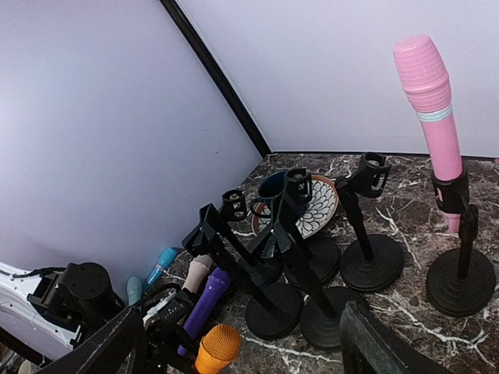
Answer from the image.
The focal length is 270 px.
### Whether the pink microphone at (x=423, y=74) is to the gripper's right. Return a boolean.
True

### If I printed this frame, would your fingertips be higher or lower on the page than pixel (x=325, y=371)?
Higher

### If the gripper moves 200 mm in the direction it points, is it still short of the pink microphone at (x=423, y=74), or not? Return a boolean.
False

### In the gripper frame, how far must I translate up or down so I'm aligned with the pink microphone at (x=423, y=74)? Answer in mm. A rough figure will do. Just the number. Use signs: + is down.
-97

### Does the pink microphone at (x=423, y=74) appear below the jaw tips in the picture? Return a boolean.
False

